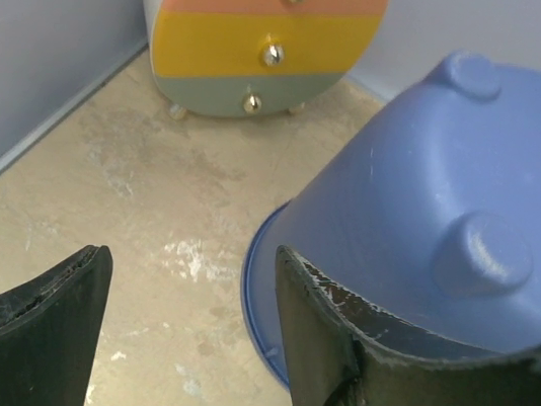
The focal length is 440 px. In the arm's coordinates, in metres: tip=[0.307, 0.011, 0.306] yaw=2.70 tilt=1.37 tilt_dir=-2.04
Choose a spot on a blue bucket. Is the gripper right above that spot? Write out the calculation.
Blue bucket: pixel (465, 214)
Going straight down, the gripper lands at: (148, 366)
Gap right in the picture ≈ 0.138 m
Gap up in the picture ≈ 0.041 m
Picture right, in the arm's axes = (cos(yaw), sin(yaw)) = (cos(2.70), sin(2.70)) = (-0.904, 0.427)
Picture up, in the arm's axes = (-sin(yaw), cos(yaw)) = (-0.427, -0.904)
Move = gap right × picture right + gap up × picture up = 0.138 × (-0.904, 0.427) + 0.041 × (-0.427, -0.904) = (-0.142, 0.022) m
Goal = tip + move = (0.307, 0.011) + (-0.142, 0.022) = (0.165, 0.033) m
Distance to move = √((-0.142)² + 0.022²) = 0.144 m
Lined up (within 0.02 m)? 0.144 ≥ 0.02, so no
